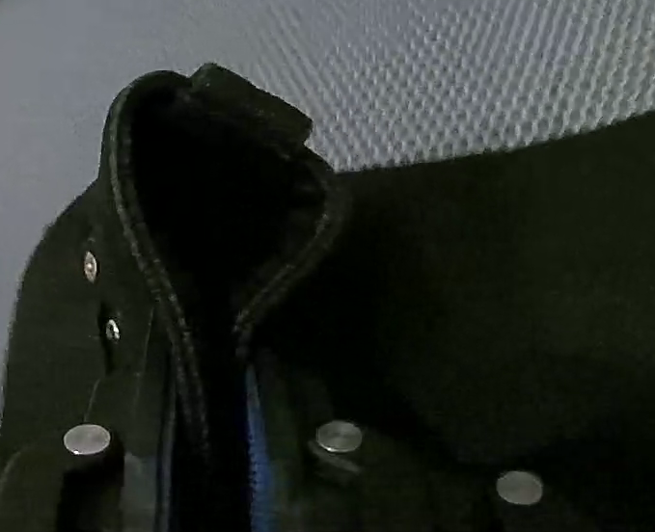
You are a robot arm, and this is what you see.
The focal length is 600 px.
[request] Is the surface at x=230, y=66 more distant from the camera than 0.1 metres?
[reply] yes
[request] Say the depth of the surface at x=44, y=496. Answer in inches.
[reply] Around 2.7 inches.
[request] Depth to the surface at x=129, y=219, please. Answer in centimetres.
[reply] 10.0 centimetres or so.
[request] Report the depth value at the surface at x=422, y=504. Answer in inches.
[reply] It's roughly 2.9 inches from the lens.
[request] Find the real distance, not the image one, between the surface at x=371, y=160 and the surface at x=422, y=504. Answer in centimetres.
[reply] 16.3 centimetres or so.
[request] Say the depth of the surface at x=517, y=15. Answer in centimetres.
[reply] Looks like 20.1 centimetres.
